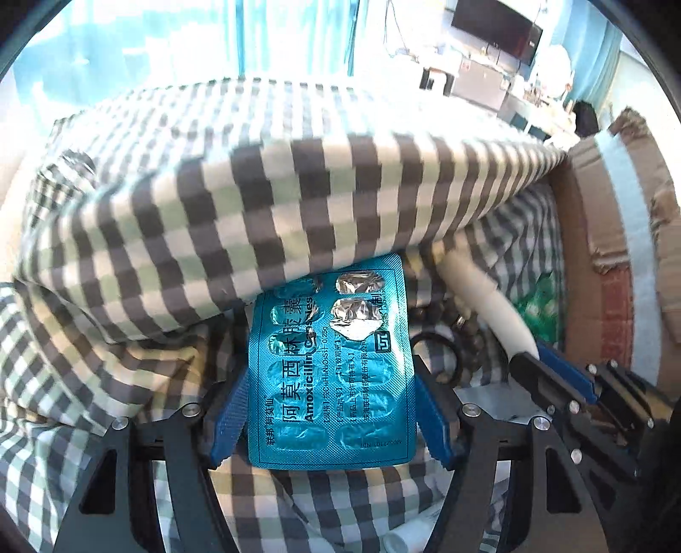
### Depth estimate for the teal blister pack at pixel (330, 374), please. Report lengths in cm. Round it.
10 centimetres

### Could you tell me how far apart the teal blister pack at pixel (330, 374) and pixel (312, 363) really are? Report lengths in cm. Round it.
1 centimetre

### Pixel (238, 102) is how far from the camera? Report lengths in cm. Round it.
23 centimetres

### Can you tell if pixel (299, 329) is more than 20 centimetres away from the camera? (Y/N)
N

